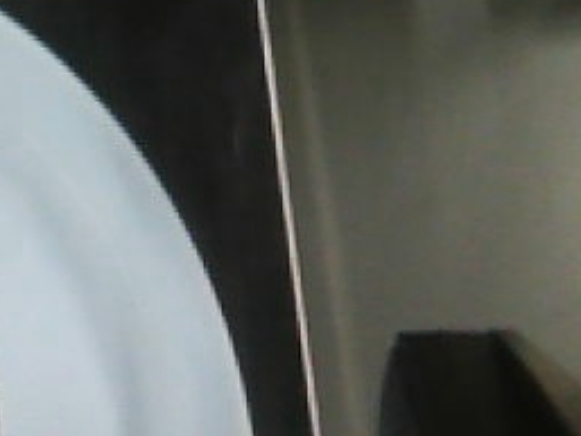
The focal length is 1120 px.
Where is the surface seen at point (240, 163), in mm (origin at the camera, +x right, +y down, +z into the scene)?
(-8, -9, 192)

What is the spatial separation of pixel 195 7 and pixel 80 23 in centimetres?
2.1

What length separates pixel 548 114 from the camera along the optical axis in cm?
107.4

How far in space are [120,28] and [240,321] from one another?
0.055m

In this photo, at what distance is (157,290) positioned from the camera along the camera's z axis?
0.175 m

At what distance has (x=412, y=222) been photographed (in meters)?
1.048

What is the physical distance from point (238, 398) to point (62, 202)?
0.138 feet

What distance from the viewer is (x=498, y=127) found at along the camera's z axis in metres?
1.069

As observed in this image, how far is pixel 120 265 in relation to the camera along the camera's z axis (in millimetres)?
177

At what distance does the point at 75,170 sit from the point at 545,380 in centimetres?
9.5

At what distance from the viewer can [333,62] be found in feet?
3.509

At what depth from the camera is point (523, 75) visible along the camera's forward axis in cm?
107.9

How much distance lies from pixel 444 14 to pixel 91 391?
3.113 feet

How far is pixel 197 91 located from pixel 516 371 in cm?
10.0

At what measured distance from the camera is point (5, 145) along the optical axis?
0.180m

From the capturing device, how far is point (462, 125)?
3.502 feet

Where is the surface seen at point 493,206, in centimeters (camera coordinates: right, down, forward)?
(18.4, -1.2, 105.6)

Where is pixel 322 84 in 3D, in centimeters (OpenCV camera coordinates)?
(3.1, -12.7, 106.5)
